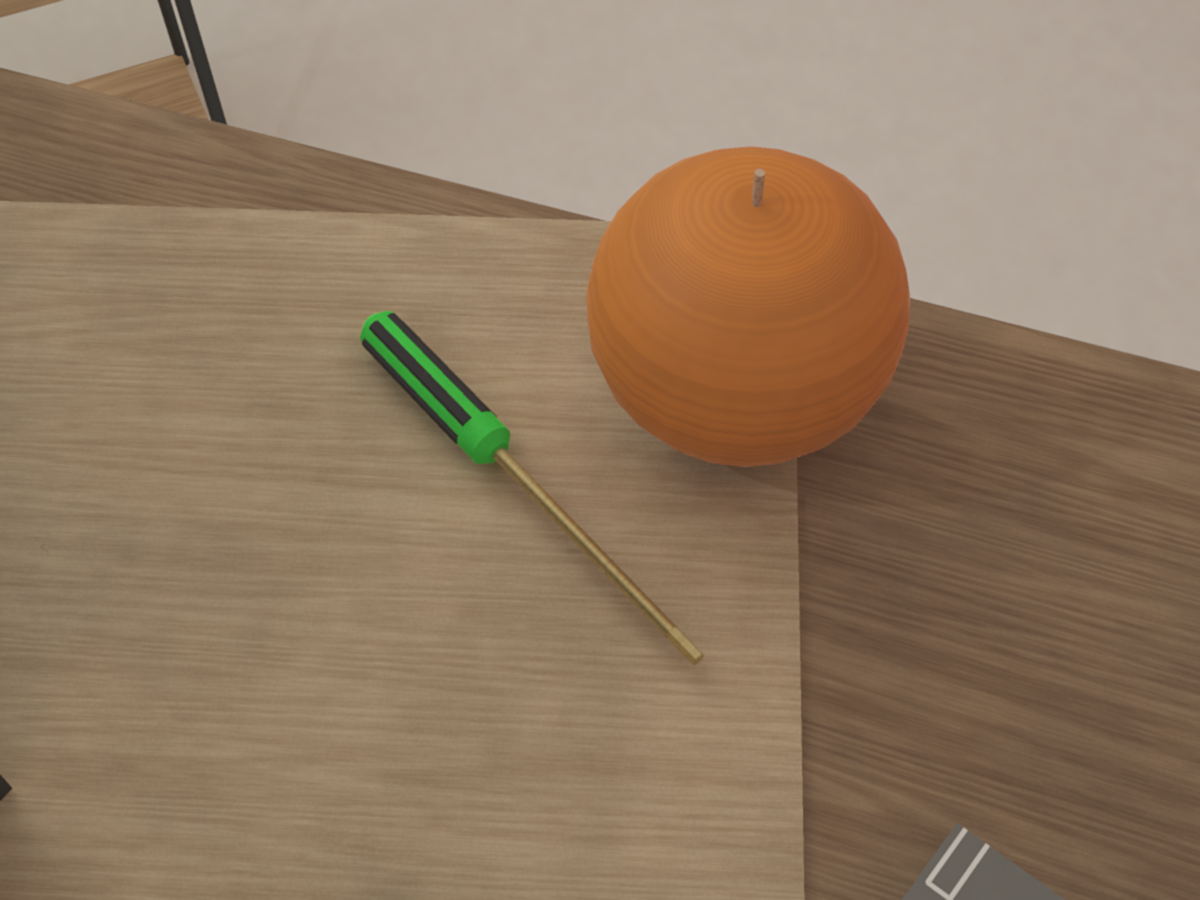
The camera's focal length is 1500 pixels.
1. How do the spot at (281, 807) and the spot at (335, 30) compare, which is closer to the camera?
spot at (281, 807)
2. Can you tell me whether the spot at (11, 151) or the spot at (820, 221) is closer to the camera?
spot at (820, 221)
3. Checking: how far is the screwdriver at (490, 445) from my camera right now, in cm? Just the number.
40.4
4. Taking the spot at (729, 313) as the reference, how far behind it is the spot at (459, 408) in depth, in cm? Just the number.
5.4
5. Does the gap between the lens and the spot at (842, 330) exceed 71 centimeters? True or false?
false
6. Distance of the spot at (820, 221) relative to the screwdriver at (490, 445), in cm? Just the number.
10.7
